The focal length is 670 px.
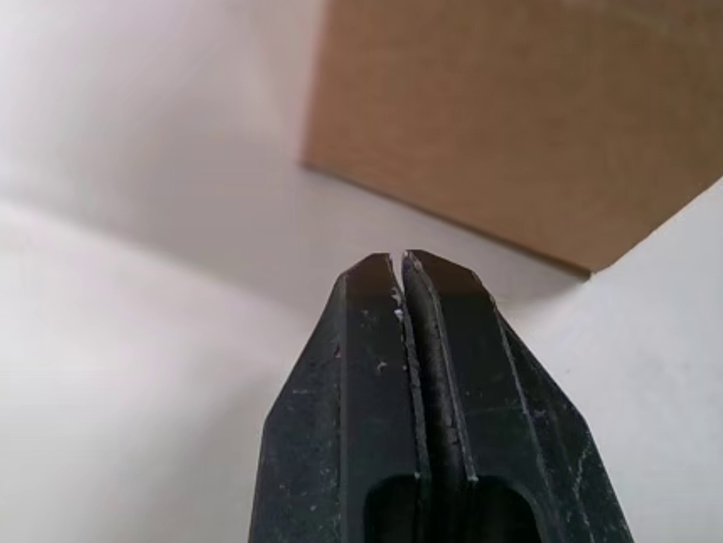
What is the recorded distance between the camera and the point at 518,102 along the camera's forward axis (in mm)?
96

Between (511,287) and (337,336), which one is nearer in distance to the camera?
(337,336)

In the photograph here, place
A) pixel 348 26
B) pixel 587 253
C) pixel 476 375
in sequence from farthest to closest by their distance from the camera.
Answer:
1. pixel 587 253
2. pixel 348 26
3. pixel 476 375

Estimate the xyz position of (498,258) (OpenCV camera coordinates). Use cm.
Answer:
(2.6, -0.3, 13.0)

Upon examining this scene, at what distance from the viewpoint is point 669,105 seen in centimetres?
9.2

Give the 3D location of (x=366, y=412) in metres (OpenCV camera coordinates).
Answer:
(0.000, 0.013, 0.064)

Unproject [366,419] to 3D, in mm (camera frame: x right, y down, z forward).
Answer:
(0, 13, 63)

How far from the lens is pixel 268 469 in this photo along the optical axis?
62 millimetres

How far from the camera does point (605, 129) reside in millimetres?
98

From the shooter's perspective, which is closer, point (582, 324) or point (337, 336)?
point (337, 336)

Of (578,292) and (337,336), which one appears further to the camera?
(578,292)

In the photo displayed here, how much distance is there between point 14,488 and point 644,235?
112 mm

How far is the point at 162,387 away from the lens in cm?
11.2

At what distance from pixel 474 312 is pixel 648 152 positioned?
0.150 feet

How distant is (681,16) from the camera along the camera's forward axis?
0.260 ft

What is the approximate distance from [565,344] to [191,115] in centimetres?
8.6

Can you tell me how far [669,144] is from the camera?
0.098 m

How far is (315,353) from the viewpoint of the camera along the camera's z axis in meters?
0.072

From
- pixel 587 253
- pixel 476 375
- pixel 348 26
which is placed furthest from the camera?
pixel 587 253

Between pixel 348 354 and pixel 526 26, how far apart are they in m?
0.049

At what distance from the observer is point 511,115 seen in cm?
9.8

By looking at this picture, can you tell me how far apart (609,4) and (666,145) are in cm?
2.8
